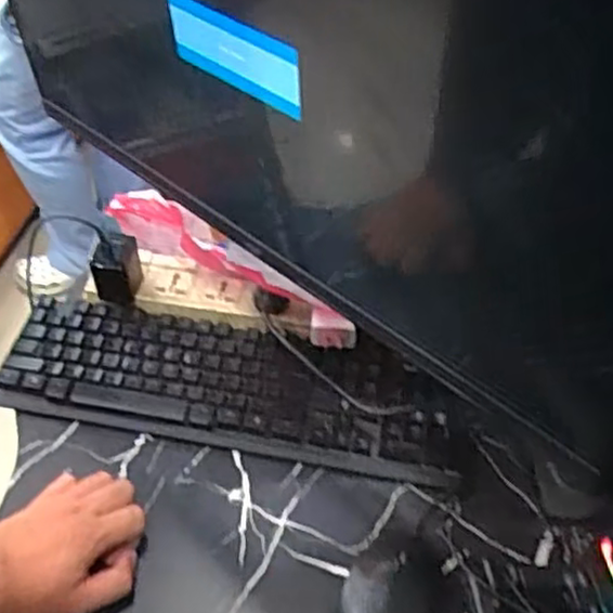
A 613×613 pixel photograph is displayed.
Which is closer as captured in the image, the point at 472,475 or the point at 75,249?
the point at 472,475

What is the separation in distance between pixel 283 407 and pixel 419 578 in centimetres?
17.9

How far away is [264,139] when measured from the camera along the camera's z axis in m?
1.522

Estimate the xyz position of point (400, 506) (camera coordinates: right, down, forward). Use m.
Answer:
(0.077, 0.166, 0.639)

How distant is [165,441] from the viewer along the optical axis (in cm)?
66.3

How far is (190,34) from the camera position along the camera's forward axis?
440 millimetres

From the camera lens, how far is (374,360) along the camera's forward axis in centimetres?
70.3

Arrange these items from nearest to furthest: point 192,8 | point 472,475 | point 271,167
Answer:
point 192,8
point 472,475
point 271,167

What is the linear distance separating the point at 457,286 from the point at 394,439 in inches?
6.24

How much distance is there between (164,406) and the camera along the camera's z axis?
0.665 metres

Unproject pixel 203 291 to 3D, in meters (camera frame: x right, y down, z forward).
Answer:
(-0.104, -0.015, 0.751)

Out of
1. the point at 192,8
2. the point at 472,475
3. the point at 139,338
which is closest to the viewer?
the point at 192,8

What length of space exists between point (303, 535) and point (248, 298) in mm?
235

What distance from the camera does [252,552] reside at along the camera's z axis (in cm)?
59.7

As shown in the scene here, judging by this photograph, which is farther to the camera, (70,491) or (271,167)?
(271,167)

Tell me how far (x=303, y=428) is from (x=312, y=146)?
113.1cm

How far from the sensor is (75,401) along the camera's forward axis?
666 millimetres

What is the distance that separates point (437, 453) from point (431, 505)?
4.4 cm

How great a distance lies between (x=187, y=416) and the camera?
0.660 m

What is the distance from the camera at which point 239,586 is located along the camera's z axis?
1.891 ft

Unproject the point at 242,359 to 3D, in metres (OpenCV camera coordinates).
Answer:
(-0.061, 0.049, 0.703)

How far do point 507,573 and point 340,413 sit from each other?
0.605ft

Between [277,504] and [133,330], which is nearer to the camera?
[277,504]
